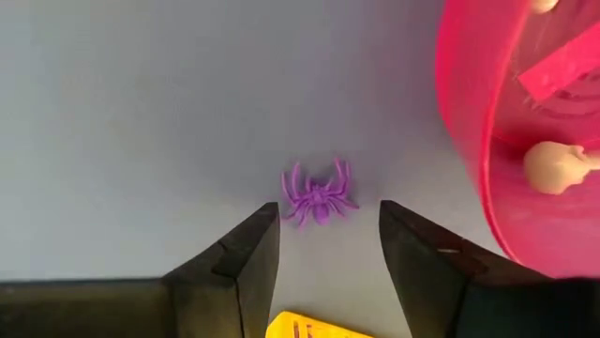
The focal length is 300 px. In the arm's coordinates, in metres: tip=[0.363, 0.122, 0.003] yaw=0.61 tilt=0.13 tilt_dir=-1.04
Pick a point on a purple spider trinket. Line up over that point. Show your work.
Purple spider trinket: pixel (319, 199)
Going straight down, the gripper lands at: (325, 207)
Error right in the picture ≈ -0.003 m
Error up in the picture ≈ 0.003 m
Picture right, in the arm's axes = (cos(yaw), sin(yaw)) = (cos(0.61), sin(0.61)) = (0.820, 0.573)
Picture up, in the arm's axes = (-sin(yaw), cos(yaw)) = (-0.573, 0.820)
Move = error right × picture right + error up × picture up = -0.003 × (0.820, 0.573) + 0.003 × (-0.573, 0.820) = (-0.004, 0.001) m
Target = tip + move = (0.363, 0.122) + (-0.004, 0.001) = (0.359, 0.123) m
Length of the move = √((-0.004)² + 0.001²) = 0.004 m
Already lined up (within 0.02 m)? 0.004 < 0.02, so yes
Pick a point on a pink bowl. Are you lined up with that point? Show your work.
Pink bowl: pixel (525, 123)
Going straight down, the gripper lands at: (325, 207)
Error right in the picture ≈ 0.062 m
Error up in the picture ≈ 0.036 m
Picture right, in the arm's axes = (cos(yaw), sin(yaw)) = (cos(0.61), sin(0.61)) = (0.820, 0.573)
Picture up, in the arm's axes = (-sin(yaw), cos(yaw)) = (-0.573, 0.820)
Move = error right × picture right + error up × picture up = 0.062 × (0.820, 0.573) + 0.036 × (-0.573, 0.820) = (0.030, 0.065) m
Target = tip + move = (0.363, 0.122) + (0.030, 0.065) = (0.393, 0.187) m
Length of the move = √(0.030² + 0.065²) = 0.072 m
Lined up (within 0.02 m)? 0.072 ≥ 0.02, so no
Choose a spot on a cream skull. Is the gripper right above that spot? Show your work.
Cream skull: pixel (553, 167)
Going straight down, the gripper lands at: (325, 207)
Error right in the picture ≈ 0.069 m
Error up in the picture ≈ 0.024 m
Picture right, in the arm's axes = (cos(yaw), sin(yaw)) = (cos(0.61), sin(0.61)) = (0.820, 0.573)
Picture up, in the arm's axes = (-sin(yaw), cos(yaw)) = (-0.573, 0.820)
Move = error right × picture right + error up × picture up = 0.069 × (0.820, 0.573) + 0.024 × (-0.573, 0.820) = (0.043, 0.059) m
Target = tip + move = (0.363, 0.122) + (0.043, 0.059) = (0.406, 0.181) m
Length of the move = √(0.043² + 0.059²) = 0.073 m
Lined up (within 0.02 m)? 0.073 ≥ 0.02, so no
